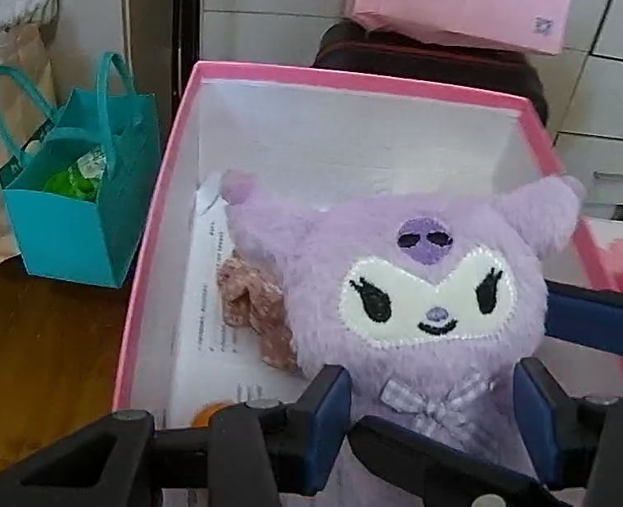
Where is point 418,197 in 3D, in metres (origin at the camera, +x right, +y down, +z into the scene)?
(0.030, -0.016, 0.171)

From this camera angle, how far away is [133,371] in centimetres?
21.6

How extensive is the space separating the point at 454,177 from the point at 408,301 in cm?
23.0

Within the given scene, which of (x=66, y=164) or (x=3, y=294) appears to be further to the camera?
(x=3, y=294)

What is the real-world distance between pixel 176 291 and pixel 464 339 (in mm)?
208

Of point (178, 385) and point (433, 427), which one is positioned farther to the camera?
point (178, 385)

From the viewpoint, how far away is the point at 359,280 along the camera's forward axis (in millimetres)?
161

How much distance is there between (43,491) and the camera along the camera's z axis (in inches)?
2.85

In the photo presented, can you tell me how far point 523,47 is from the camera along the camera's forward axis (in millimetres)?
799

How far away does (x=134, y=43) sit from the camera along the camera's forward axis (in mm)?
1110

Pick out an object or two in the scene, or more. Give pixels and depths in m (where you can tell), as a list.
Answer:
- purple plush doll [421, 291]: 0.159 m
- orange ball [212, 411]
- open pink box [166, 187]: 0.281 m
- teal bag [81, 194]

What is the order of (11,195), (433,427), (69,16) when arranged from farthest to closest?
(69,16) → (11,195) → (433,427)

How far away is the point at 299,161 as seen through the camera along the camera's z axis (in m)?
0.382

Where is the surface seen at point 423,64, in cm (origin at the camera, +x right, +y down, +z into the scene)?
(15.5, -27.0, 83.4)

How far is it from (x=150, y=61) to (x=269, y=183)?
0.918m

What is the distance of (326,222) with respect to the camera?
170 millimetres

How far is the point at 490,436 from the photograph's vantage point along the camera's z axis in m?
0.150

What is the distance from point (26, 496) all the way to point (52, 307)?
1.162 m
